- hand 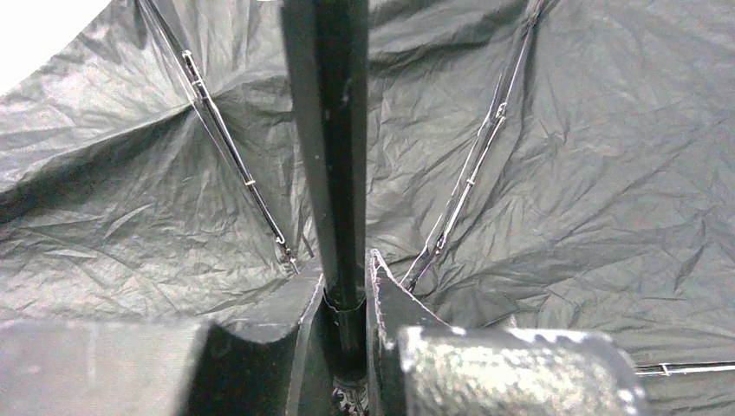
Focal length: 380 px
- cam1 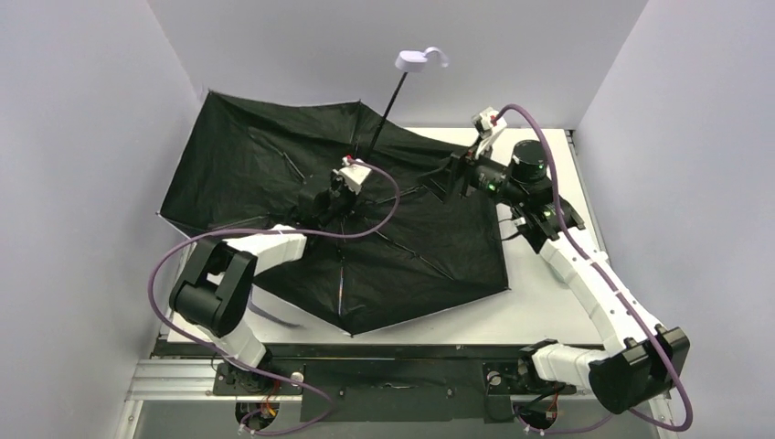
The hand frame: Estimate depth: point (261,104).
Point (261,104) sits about 30.8 centimetres away.
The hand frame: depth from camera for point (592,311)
The depth is 23.7 centimetres.
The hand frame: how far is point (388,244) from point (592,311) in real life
I get 14.3 centimetres.
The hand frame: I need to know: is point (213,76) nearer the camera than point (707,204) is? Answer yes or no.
No.
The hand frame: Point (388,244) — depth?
It's about 29.2 centimetres away.
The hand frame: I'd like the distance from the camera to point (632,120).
Its depth is about 28.2 centimetres.
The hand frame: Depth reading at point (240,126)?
Around 30.2 centimetres.
